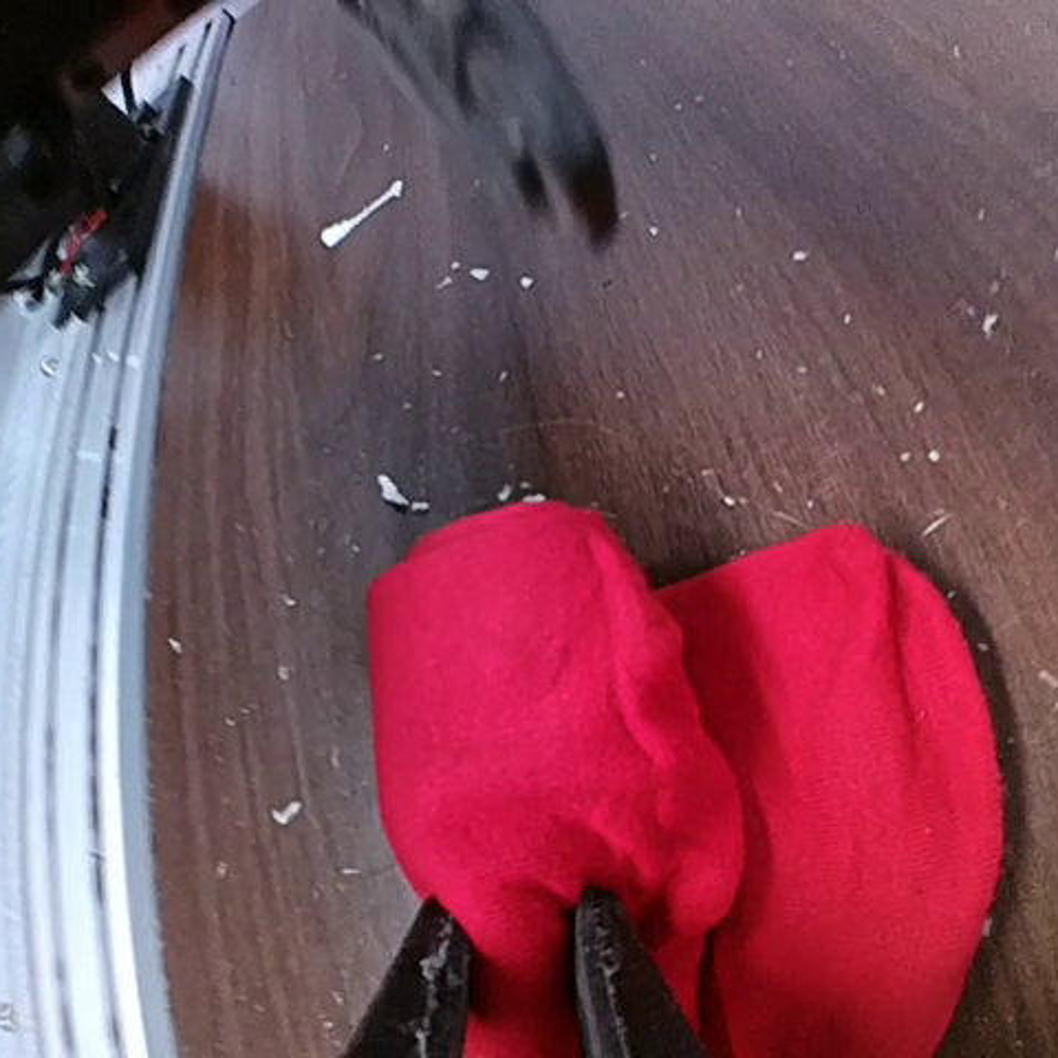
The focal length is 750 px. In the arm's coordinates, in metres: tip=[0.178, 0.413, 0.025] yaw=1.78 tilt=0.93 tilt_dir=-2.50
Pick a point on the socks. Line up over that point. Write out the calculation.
Socks: at (547, 730)
Where the gripper would land: (590, 910)
Gap right in the picture ≈ 0.011 m, after correcting for the viewing angle (in raw pixels, the point is left of the landing spot)
Gap up in the picture ≈ 0.025 m
Picture right, in the arm's axes = (cos(yaw), sin(yaw)) = (cos(1.78), sin(1.78)) = (-0.208, 0.978)
Picture up, in the arm's axes = (-sin(yaw), cos(yaw)) = (-0.978, -0.208)
Move = gap right × picture right + gap up × picture up = 0.011 × (-0.208, 0.978) + 0.025 × (-0.978, -0.208) = (-0.027, 0.006) m
Goal = tip + move = (0.178, 0.413) + (-0.027, 0.006) = (0.151, 0.419) m
Length of the move = √((-0.027)² + 0.006²) = 0.028 m
Lined up already (within 0.02 m)? 0.028 ≥ 0.02, so no
